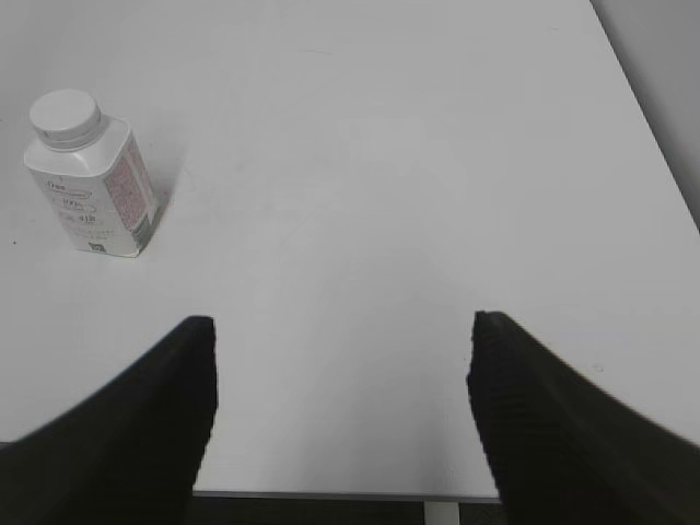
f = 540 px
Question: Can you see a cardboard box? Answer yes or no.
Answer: no

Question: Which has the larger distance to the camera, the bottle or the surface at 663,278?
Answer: the surface at 663,278

